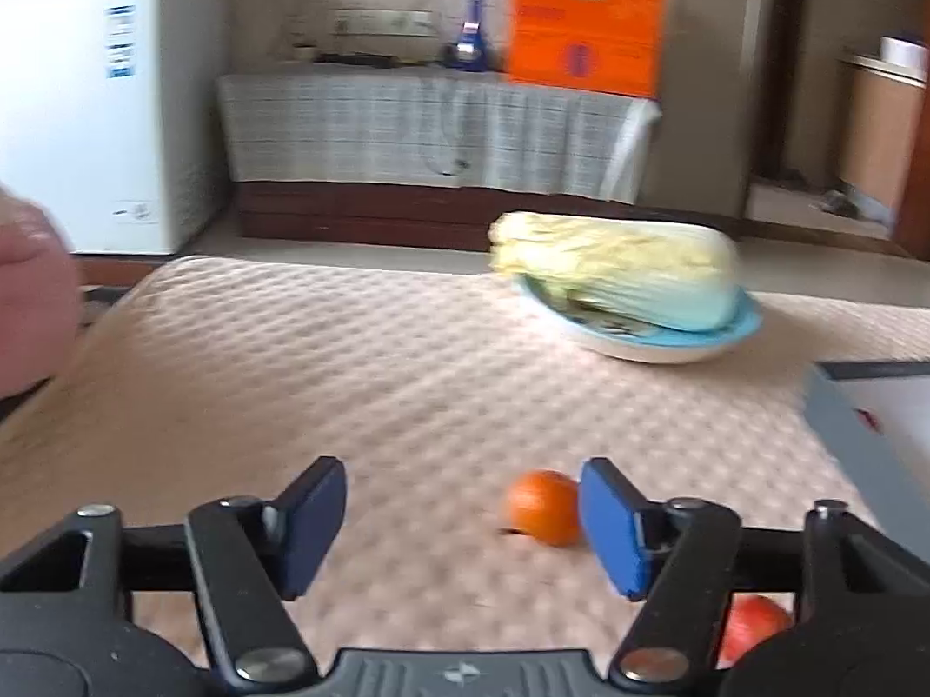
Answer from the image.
If the robot picked up the quilted cloth at pixel (231,373), would it need to carry it left or right to reach the cabbage? right
Pretend the robot grabs the orange at pixel (541,502) and brings it to the quilted cloth at pixel (231,373). Does the gripper carry it left or right in the frame? left
Is the cabbage narrow enough to fit between fingers with a 10 cm opening? (Y/N) Y
